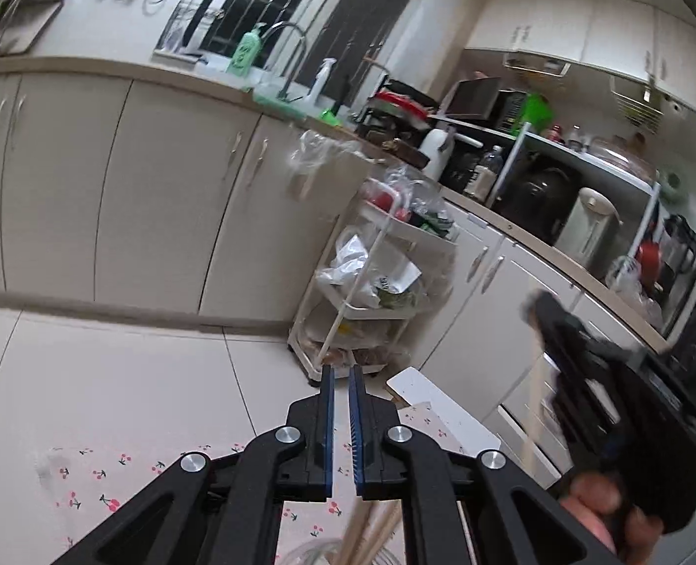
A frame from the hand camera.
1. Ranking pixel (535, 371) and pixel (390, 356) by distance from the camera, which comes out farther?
Pixel (390, 356)
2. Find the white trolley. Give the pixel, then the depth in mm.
(364, 292), 886 mm
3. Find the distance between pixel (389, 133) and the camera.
Approximately 995 mm
